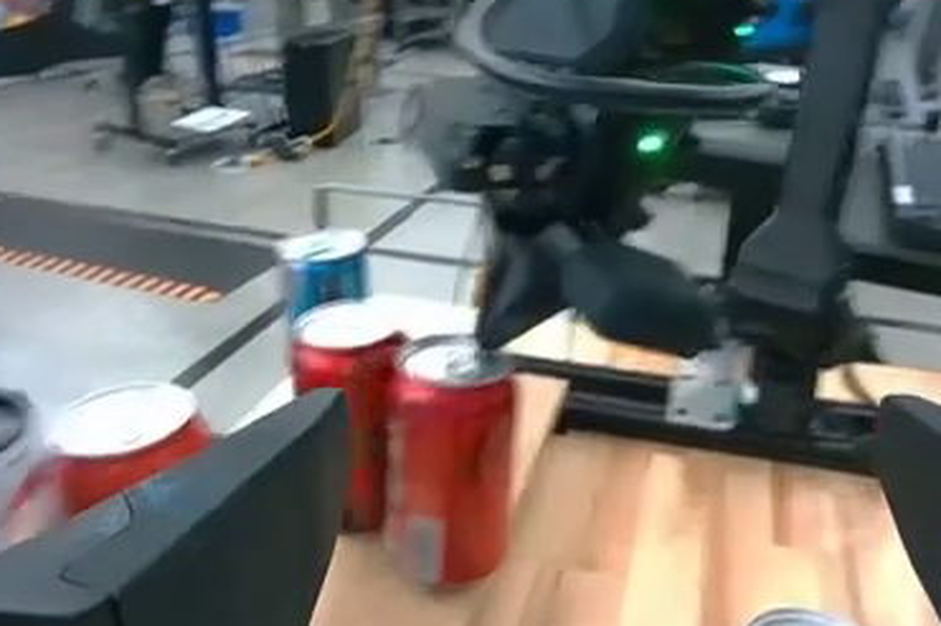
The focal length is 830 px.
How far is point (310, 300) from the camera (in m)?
0.49
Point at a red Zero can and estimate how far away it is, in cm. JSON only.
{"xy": [452, 378], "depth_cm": 40.0}
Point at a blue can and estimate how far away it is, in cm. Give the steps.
Location: (323, 254)
Edge pixels: (285, 282), (366, 264)
Apparent span = √((366 - 285)² + (282 - 264)²) = 83 px
Physical span ≈ 4.9 cm
Depth = focal length × physical span / apparent span = 830 × 4.9 / 83 = 49.0 cm
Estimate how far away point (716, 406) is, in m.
0.65
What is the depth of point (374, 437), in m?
0.44
